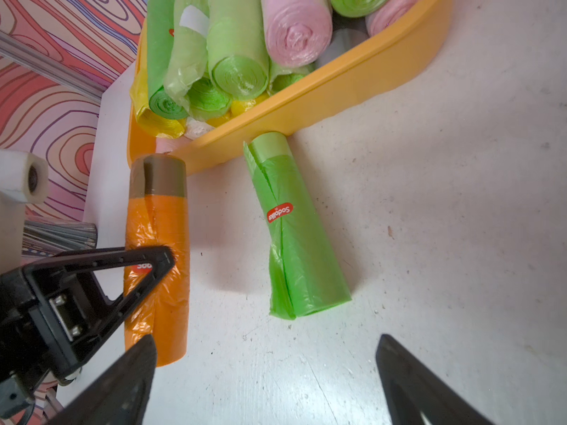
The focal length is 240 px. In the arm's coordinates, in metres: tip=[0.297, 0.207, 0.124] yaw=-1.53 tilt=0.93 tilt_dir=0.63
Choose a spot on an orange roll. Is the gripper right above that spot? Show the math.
Orange roll: at (157, 197)
Going straight down, the gripper lands at: (355, 317)
Offset right in the picture ~ -0.110 m
Offset up in the picture ~ 0.083 m
Picture right, in the arm's axes = (cos(yaw), sin(yaw)) = (cos(-1.53), sin(-1.53)) = (0.041, -0.999)
Picture up, in the arm's axes = (-sin(yaw), cos(yaw)) = (0.999, 0.041)
Move = offset right * picture right + offset up * picture up = -0.110 * (0.041, -0.999) + 0.083 * (0.999, 0.041) = (0.078, 0.113) m
Goal = tip + move = (0.297, 0.207) + (0.078, 0.113) = (0.375, 0.320) m
Distance to move = sqrt(0.078**2 + 0.113**2) = 0.137 m
Lined up (within 0.02 m)? 0.137 >= 0.02, so no
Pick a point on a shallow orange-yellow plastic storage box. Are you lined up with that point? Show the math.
Shallow orange-yellow plastic storage box: at (391, 58)
Going straight down, the gripper lands at: (355, 317)
Offset right in the picture ~ 0.053 m
Offset up in the picture ~ 0.147 m
Picture right, in the arm's axes = (cos(yaw), sin(yaw)) = (cos(-1.53), sin(-1.53)) = (0.041, -0.999)
Picture up, in the arm's axes = (-sin(yaw), cos(yaw)) = (0.999, 0.041)
Move = offset right * picture right + offset up * picture up = 0.053 * (0.041, -0.999) + 0.147 * (0.999, 0.041) = (0.149, -0.047) m
Goal = tip + move = (0.297, 0.207) + (0.149, -0.047) = (0.446, 0.160) m
Distance to move = sqrt(0.149**2 + (-0.047)**2) = 0.156 m
Lined up (within 0.02 m)? 0.156 >= 0.02, so no
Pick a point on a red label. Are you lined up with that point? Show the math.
Red label: at (285, 208)
Going straight down, the gripper lands at: (355, 317)
Offset right in the picture ~ -0.036 m
Offset up in the picture ~ 0.078 m
Picture right, in the arm's axes = (cos(yaw), sin(yaw)) = (cos(-1.53), sin(-1.53)) = (0.041, -0.999)
Picture up, in the arm's axes = (-sin(yaw), cos(yaw)) = (0.999, 0.041)
Move = offset right * picture right + offset up * picture up = -0.036 * (0.041, -0.999) + 0.078 * (0.999, 0.041) = (0.076, 0.039) m
Goal = tip + move = (0.297, 0.207) + (0.076, 0.039) = (0.373, 0.246) m
Distance to move = sqrt(0.076**2 + 0.039**2) = 0.085 m
Lined up (within 0.02 m)? 0.085 >= 0.02, so no
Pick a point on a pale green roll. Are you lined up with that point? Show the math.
Pale green roll: at (188, 86)
Going straight down, the gripper lands at: (355, 317)
Offset right in the picture ~ -0.086 m
Offset up in the picture ~ 0.168 m
Picture right, in the arm's axes = (cos(yaw), sin(yaw)) = (cos(-1.53), sin(-1.53)) = (0.041, -0.999)
Picture up, in the arm's axes = (-sin(yaw), cos(yaw)) = (0.999, 0.041)
Move = offset right * picture right + offset up * picture up = -0.086 * (0.041, -0.999) + 0.168 * (0.999, 0.041) = (0.164, 0.093) m
Goal = tip + move = (0.297, 0.207) + (0.164, 0.093) = (0.461, 0.300) m
Distance to move = sqrt(0.164**2 + 0.093**2) = 0.189 m
Lined up (within 0.02 m)? 0.189 >= 0.02, so no
